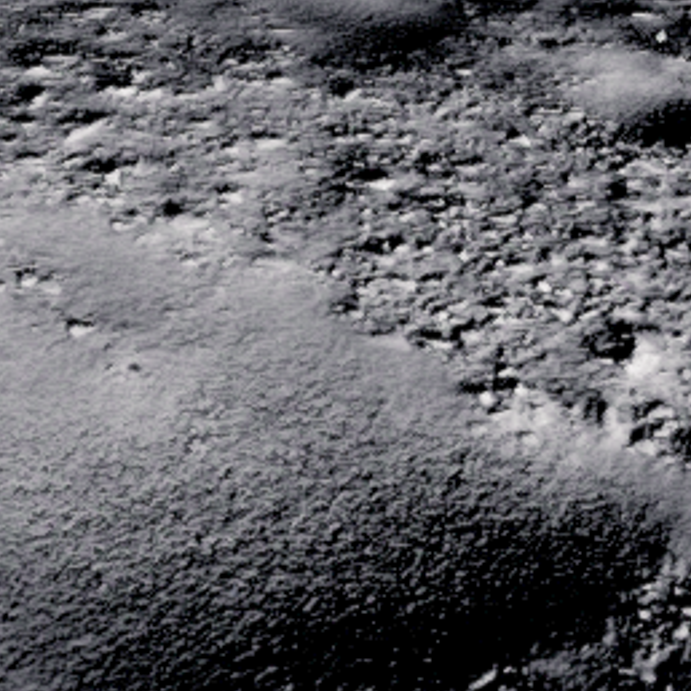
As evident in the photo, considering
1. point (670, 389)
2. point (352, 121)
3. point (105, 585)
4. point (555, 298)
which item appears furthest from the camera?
point (352, 121)

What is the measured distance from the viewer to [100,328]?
1823 millimetres

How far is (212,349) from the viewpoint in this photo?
1.85 meters

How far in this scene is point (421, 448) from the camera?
69.6 inches

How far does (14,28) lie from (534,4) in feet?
7.74

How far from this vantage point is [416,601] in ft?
4.95

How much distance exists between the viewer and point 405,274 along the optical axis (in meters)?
2.19

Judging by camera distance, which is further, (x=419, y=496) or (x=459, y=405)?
(x=459, y=405)

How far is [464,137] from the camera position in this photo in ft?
9.20

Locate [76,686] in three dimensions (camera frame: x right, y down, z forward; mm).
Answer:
(-404, 504, 1256)

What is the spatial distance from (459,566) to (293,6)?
106 inches

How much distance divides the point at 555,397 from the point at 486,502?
38 centimetres

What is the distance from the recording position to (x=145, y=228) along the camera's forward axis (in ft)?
6.94

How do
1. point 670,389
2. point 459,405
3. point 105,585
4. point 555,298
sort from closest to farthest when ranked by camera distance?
point 105,585 < point 459,405 < point 670,389 < point 555,298

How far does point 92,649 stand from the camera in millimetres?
1305

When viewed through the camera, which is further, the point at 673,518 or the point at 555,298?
the point at 555,298

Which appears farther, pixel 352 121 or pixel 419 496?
pixel 352 121

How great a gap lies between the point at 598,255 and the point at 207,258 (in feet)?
3.55

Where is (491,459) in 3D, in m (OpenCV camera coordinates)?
(0.28, 0.22, 1.79)

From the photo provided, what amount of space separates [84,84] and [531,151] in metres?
1.46

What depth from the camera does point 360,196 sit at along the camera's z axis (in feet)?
7.94

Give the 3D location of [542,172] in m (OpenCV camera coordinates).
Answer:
(0.59, -0.54, 2.73)

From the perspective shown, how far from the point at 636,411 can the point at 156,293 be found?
3.62ft
